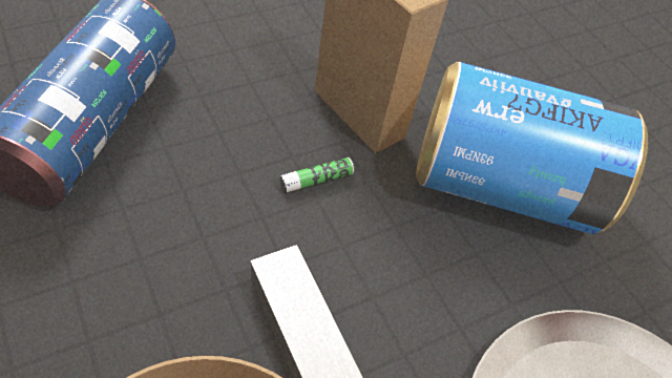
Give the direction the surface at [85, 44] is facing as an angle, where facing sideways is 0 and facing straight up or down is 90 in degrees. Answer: 89°
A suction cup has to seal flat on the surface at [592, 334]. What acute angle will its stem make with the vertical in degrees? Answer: 29°
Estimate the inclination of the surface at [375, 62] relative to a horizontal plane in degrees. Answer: 90°
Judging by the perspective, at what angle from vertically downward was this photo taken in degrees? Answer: 37°
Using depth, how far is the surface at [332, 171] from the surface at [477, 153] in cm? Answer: 8.7 cm
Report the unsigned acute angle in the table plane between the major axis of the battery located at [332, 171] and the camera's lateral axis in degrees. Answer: 24°
